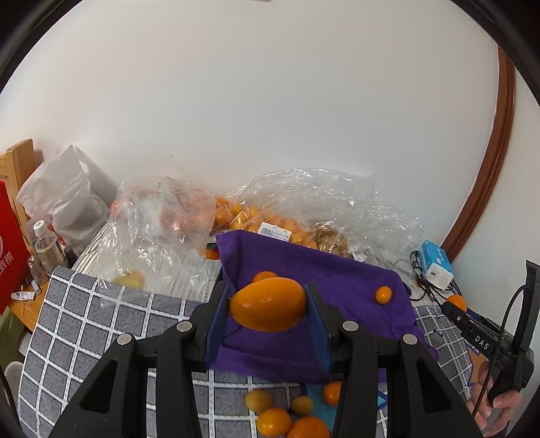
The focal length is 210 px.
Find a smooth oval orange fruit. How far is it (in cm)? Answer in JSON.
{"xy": [268, 308], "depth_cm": 9.7}
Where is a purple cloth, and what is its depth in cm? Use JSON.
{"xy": [338, 283], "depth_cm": 34.0}
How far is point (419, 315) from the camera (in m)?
0.309
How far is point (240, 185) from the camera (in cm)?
43.2
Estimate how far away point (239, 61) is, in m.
0.288
